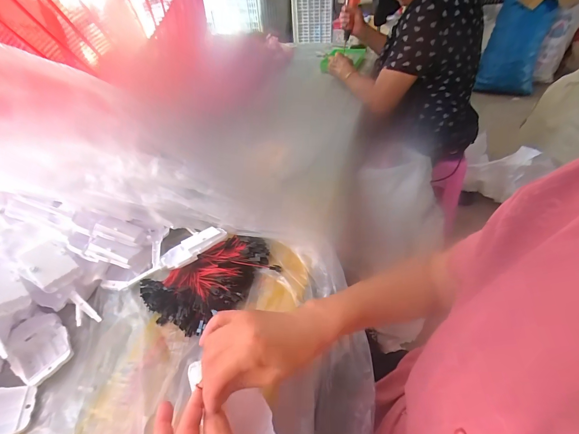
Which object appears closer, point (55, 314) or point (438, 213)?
point (55, 314)

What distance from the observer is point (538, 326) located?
161mm

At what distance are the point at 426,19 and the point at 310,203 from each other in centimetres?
56.6

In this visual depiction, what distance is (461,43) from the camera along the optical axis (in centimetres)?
76.5

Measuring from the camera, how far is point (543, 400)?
143mm

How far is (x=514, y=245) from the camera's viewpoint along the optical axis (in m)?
0.216

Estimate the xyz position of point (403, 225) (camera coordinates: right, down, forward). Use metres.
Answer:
(0.352, 0.025, 0.846)

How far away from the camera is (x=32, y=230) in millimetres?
392

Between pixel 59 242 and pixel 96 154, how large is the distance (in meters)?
0.136

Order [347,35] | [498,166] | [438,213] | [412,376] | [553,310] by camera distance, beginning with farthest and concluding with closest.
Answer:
[498,166]
[347,35]
[438,213]
[412,376]
[553,310]

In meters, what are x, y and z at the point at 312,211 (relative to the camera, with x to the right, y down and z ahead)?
(0.071, -0.018, 0.841)

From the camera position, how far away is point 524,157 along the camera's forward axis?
128.1 cm

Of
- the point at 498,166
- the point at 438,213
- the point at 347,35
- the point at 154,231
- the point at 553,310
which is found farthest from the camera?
the point at 498,166

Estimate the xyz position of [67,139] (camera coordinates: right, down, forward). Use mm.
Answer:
(-334, -117, 412)

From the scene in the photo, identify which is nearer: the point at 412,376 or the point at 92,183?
the point at 412,376

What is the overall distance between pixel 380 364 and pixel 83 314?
0.496m

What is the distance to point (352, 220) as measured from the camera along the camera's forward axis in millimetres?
850

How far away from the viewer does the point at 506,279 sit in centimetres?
19.7

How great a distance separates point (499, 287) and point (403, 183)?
611mm

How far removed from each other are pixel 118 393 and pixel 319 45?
1524 millimetres

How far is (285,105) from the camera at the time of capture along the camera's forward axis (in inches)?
46.38

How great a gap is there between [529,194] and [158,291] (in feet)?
1.337

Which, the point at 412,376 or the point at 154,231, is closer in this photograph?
the point at 412,376
